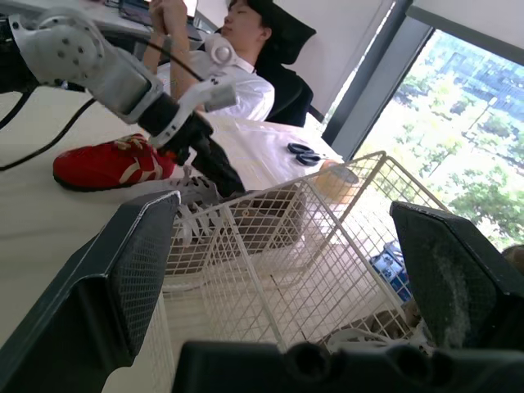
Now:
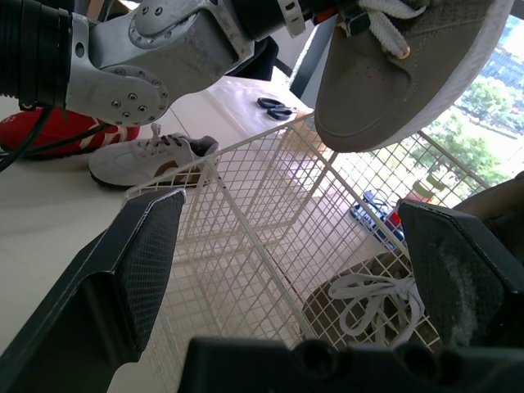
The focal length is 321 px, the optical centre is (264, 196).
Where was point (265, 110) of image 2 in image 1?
[294, 156]
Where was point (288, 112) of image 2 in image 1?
[317, 158]
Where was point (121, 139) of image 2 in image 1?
[156, 177]
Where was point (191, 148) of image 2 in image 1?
[218, 190]
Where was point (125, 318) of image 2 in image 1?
on the gripper
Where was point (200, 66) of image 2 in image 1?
moved
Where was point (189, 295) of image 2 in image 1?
[196, 330]
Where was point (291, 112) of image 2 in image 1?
[319, 158]
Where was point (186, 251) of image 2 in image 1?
[199, 288]
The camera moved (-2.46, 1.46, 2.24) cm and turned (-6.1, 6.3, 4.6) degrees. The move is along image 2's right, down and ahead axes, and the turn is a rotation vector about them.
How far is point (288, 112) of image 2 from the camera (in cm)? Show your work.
Same point in image 1: (317, 158)
Lens distortion: small
Without the rotation = (317, 158) rotated by (6.1, -6.3, -4.6) degrees = (277, 121)
Shift in x = 277 − 288 = -11 px
Pixels from centre = 277 − 264 = 13 px
Depth = (focal length × move right − pixels from centre × move ahead) / shift = (321 × (-2.46) − 13 × 2.24) / (-11) = (-789.66 − 29.12) / (-11) = -818.78 / (-11) = 74.4 cm
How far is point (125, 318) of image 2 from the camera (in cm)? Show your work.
Same point in image 1: it moves with the camera, so can't triangulate
Depth ≈ 6.2 cm
